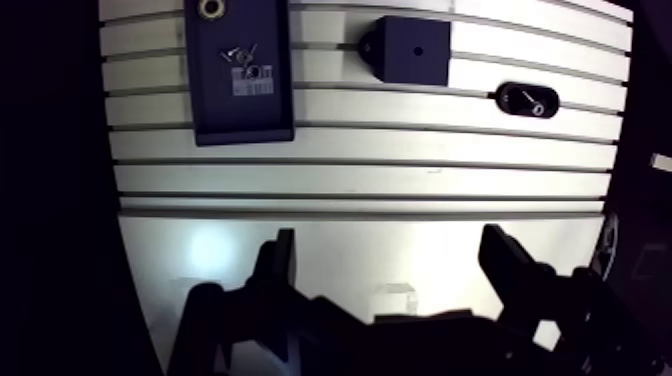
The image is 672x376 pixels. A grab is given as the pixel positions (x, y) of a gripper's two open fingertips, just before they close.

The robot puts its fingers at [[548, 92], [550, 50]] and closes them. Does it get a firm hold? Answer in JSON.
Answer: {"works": false, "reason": "finger_hits_object"}

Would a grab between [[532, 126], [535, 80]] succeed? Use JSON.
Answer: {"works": true}

